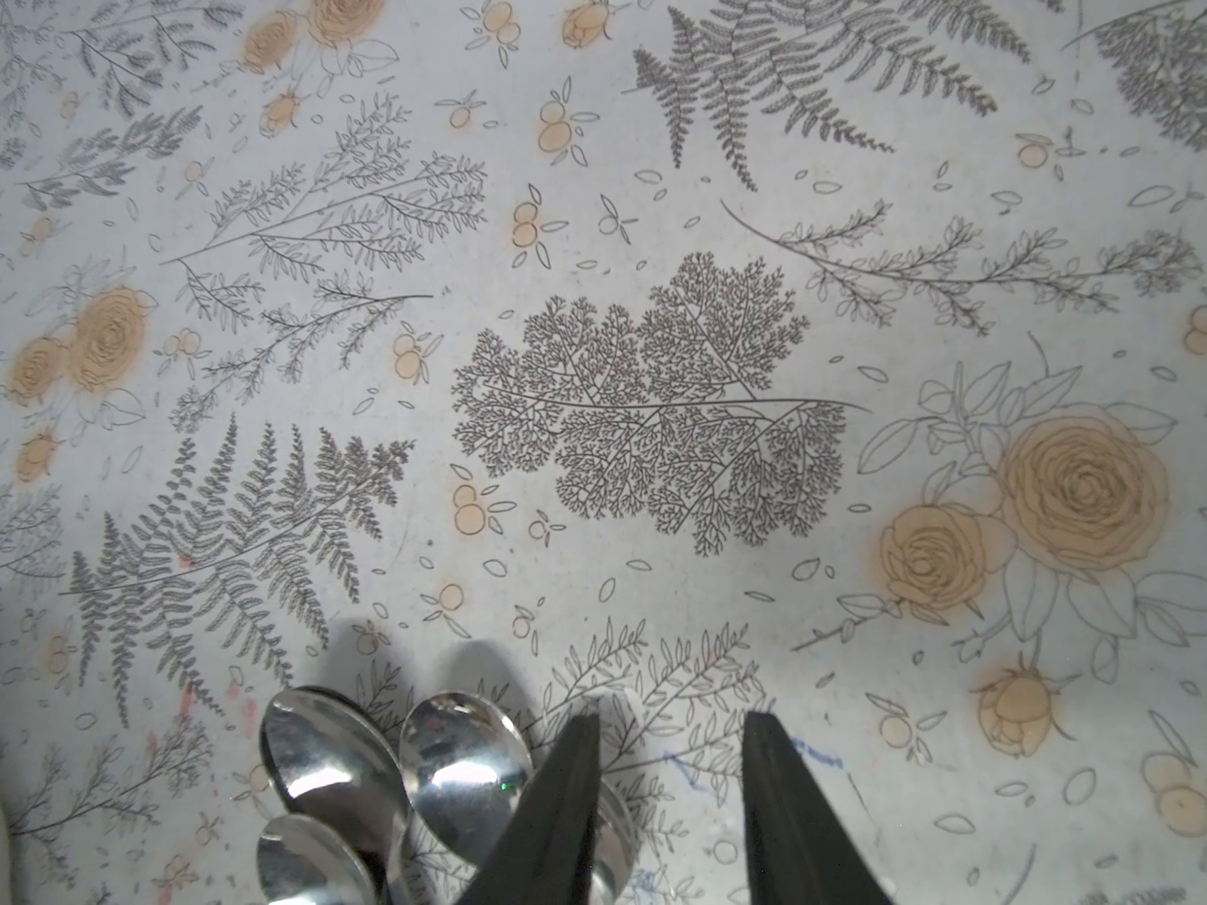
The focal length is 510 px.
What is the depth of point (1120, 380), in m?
0.135
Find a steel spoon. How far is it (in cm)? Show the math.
Pixel: (308, 865)
Opposite edges: (256, 859), (360, 859)
Size in the image = 360 - 256 = 104 px
Real size: about 3.1 cm
Depth = focal length * real size / size in the image = 510 * 3.1 / 104 = 15.2 cm
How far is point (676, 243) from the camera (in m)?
0.168
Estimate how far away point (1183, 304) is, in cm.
13.4
